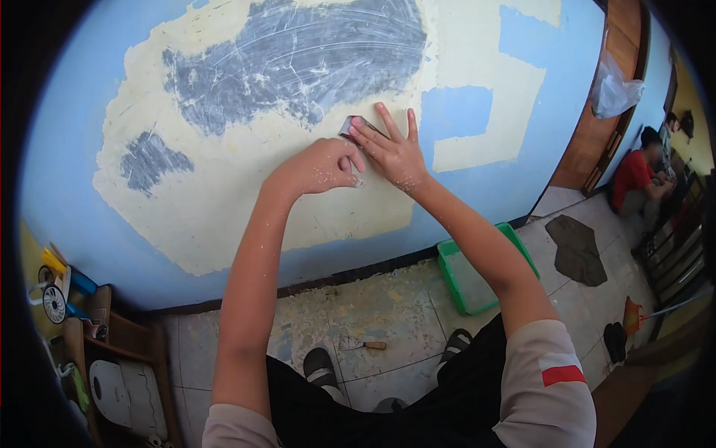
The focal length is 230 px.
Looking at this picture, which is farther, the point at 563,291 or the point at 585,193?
the point at 585,193

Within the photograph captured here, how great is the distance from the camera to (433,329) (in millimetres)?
789

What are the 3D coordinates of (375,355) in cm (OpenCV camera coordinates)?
(1.8, 47.6, 74.4)

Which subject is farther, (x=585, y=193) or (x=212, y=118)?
(x=585, y=193)

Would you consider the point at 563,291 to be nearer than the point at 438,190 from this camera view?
No

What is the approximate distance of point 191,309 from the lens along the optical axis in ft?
2.585

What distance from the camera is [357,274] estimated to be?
2.899 feet

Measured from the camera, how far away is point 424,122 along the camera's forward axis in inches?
16.84

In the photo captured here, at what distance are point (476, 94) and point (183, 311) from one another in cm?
142.1

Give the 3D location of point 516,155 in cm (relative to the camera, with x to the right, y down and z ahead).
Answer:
(45.4, -21.9, 58.6)

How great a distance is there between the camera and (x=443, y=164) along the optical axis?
0.543 m

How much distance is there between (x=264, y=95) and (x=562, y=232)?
5.064 feet

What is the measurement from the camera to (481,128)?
1.530 ft

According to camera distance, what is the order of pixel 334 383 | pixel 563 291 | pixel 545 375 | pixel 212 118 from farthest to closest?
pixel 563 291
pixel 334 383
pixel 212 118
pixel 545 375

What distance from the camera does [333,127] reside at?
38.7cm

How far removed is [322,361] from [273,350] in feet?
0.728

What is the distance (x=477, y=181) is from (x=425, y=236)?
0.267 metres

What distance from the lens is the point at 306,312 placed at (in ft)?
2.771

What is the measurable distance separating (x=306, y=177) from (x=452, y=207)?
24.4 centimetres

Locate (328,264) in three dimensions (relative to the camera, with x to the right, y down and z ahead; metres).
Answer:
(-0.144, 0.134, 0.770)

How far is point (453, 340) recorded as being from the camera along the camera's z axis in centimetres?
72.8

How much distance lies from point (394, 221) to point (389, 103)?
0.362 metres

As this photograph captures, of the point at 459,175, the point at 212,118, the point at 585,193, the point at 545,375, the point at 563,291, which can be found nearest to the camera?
the point at 545,375
